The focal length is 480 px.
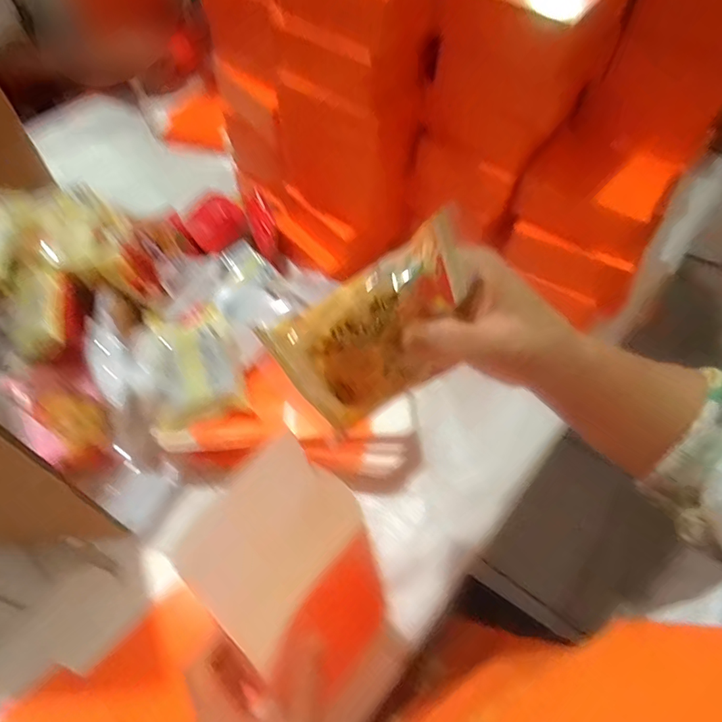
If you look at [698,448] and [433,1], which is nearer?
[698,448]

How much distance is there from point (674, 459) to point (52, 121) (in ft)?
3.35

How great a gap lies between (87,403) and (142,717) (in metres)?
0.27

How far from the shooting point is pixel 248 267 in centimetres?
61.2

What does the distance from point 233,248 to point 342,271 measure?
147mm

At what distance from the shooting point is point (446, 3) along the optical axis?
0.41 m

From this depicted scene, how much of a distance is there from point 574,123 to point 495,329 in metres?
0.42

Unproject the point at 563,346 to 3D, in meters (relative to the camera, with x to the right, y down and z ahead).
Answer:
(0.115, -0.008, 0.273)

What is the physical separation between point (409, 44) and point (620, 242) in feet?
1.06

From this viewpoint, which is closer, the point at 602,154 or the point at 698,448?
the point at 698,448

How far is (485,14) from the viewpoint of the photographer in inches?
15.53

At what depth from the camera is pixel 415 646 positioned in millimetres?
416

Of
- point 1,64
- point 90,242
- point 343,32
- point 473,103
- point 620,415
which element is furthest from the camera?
point 1,64

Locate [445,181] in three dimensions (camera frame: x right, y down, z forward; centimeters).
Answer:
(9.7, -20.7, 55.1)

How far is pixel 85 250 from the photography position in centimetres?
51.6

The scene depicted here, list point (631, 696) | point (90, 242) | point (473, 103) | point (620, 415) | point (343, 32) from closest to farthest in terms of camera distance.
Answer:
point (631, 696) < point (620, 415) < point (343, 32) < point (473, 103) < point (90, 242)

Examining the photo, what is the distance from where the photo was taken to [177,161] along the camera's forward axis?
77.3 centimetres

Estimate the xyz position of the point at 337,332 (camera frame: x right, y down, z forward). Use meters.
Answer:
(-0.011, -0.014, 0.228)

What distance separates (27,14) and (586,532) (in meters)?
1.11

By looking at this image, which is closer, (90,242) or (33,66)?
(90,242)

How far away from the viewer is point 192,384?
46.0 centimetres

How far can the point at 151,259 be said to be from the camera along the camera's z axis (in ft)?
1.78

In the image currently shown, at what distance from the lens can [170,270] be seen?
0.55 metres
